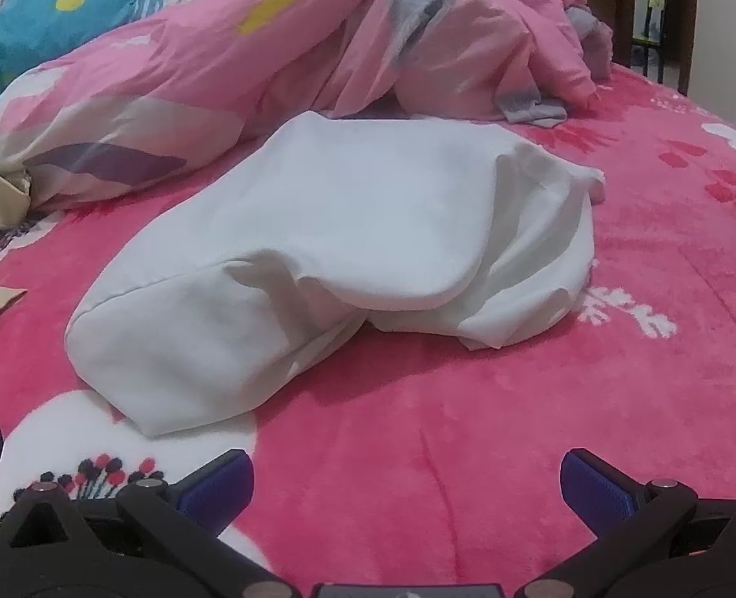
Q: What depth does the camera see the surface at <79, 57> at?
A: 0.577 m
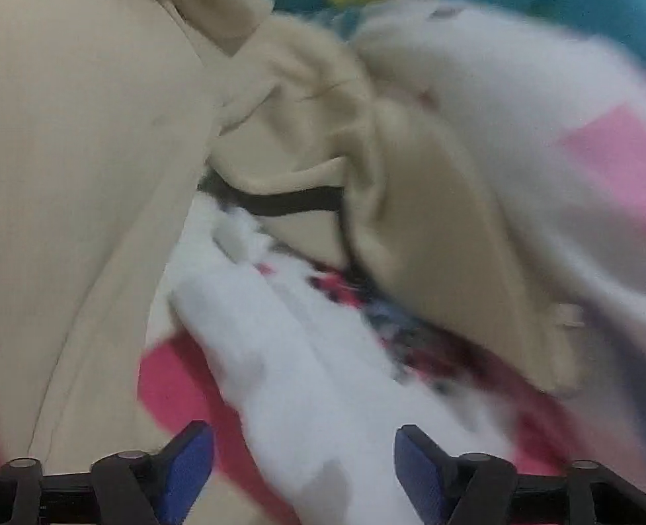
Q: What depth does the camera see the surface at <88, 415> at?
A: 0.137 m
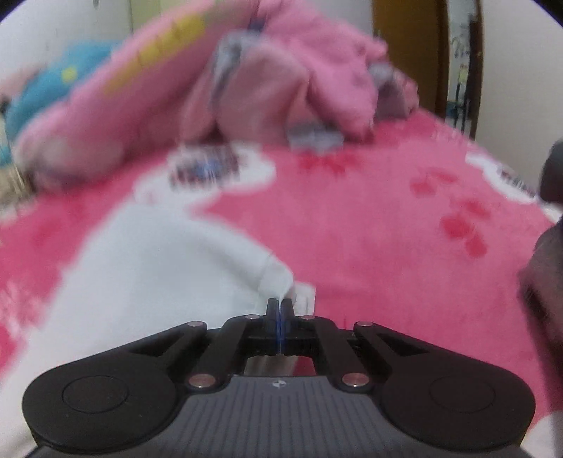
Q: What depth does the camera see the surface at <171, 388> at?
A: 0.053 m
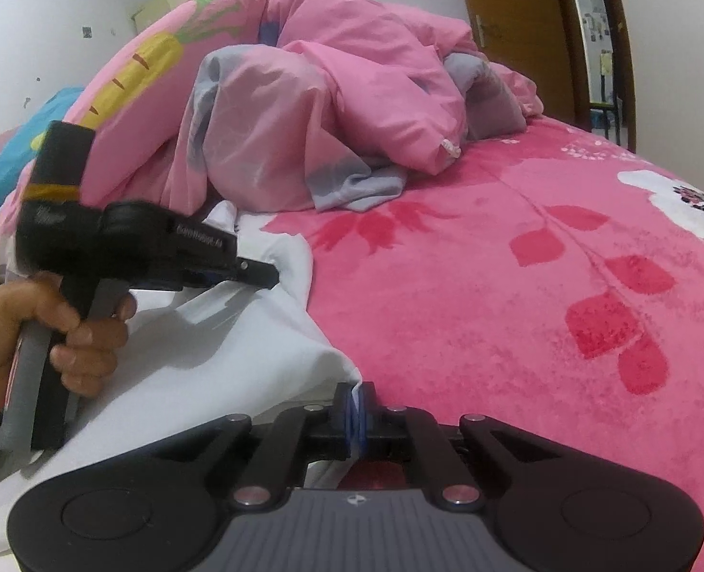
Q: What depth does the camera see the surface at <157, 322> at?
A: 0.224 m
